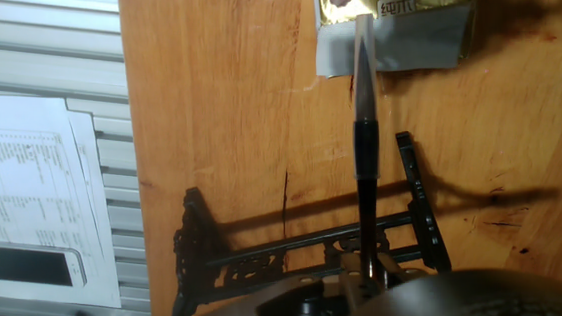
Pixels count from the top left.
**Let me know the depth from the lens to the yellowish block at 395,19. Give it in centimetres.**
It's 35.1 cm away.

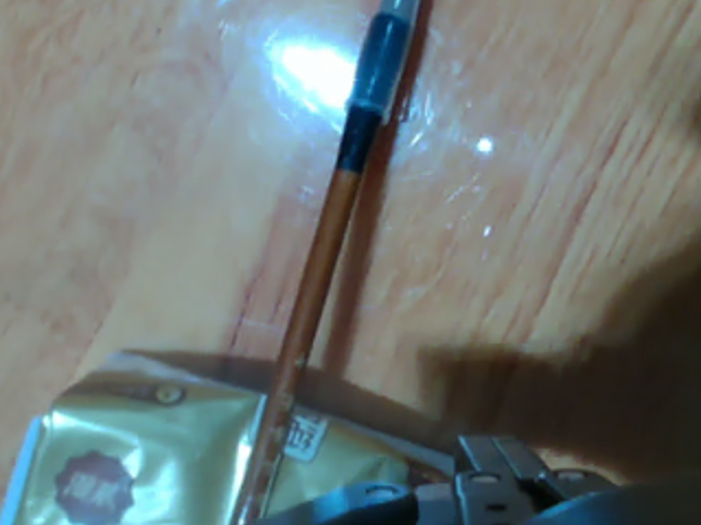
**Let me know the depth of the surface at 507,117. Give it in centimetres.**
It's 26.4 cm away.

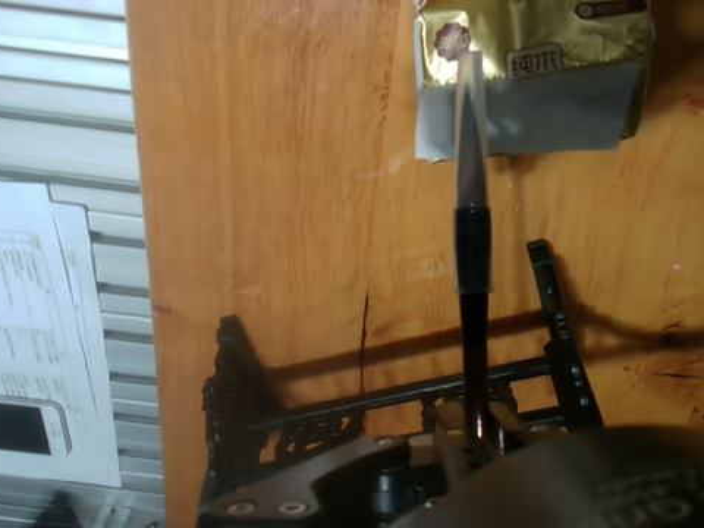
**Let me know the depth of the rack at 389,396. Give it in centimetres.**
It's 45.7 cm away.

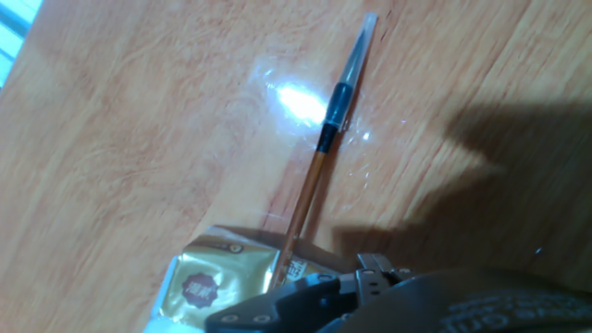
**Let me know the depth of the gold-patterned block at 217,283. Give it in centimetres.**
It's 22.6 cm away.

